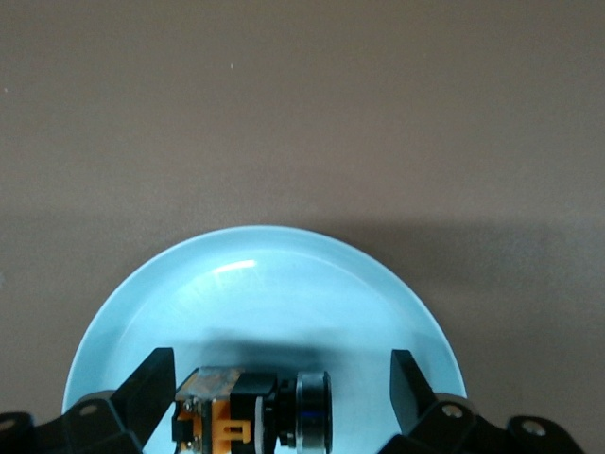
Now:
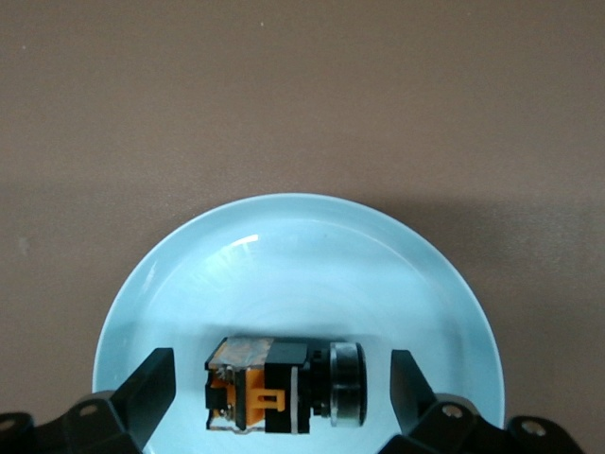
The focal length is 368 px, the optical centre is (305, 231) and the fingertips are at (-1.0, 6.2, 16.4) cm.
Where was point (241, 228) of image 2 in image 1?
[212, 259]
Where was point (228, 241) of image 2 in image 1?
[199, 272]
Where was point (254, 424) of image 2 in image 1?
out of view
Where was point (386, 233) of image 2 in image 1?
[351, 263]
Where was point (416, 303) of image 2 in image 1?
[383, 330]
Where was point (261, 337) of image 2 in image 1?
[232, 366]
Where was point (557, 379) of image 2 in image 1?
[522, 400]
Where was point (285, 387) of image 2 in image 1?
[250, 417]
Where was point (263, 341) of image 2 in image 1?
[233, 371]
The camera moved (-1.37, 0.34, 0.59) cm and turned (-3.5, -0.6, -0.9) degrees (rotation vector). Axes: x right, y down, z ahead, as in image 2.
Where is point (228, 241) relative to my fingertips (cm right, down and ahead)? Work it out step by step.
Same point in image 1: (199, 272)
Lens distortion: small
Corrected for the turn = (199, 272) rotated by (3.5, 0.6, 0.9) degrees = (203, 248)
Shift in x = 203 - 228 = -25 px
Pixels from centre = 203 - 305 = -102 px
Depth = (focal length * move right - pixels from centre * move ahead) / shift = (368 * (-1.37) - (-102) * 0.59) / (-25) = (-504.16 - (-60.18)) / (-25) = -443.98 / (-25) = 17.8 cm
Right of the camera = (x - centre x) * depth / focal length = (228 - 305) * 17.8 / 368 = -3.7 cm
Down from the camera = (y - centre y) * depth / focal length = (241 - 231) * 17.8 / 368 = 0.5 cm
Offset = (right, down, depth) - fingertips = (-3.7, 0.5, 17.8) - (-1.0, 6.2, 16.4) = (-2.7, -5.7, 1.4) cm
If I closed now, would that point be between the fingertips? no
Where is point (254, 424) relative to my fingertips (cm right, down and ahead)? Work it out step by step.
Same point in image 1: out of view, so can't triangulate
Depth ≈ 14.9 cm
Right of the camera = (x - centre x) * depth / focal length = (254 - 305) * 14.9 / 368 = -2.1 cm
Down from the camera = (y - centre y) * depth / focal length = (424 - 231) * 14.9 / 368 = 7.8 cm
Offset = (right, down, depth) - fingertips = (-2.1, 7.8, 14.9) - (-1.0, 6.2, 16.4) = (-1.1, 1.6, -1.5) cm
If I closed now, would that point be between the fingertips? maybe
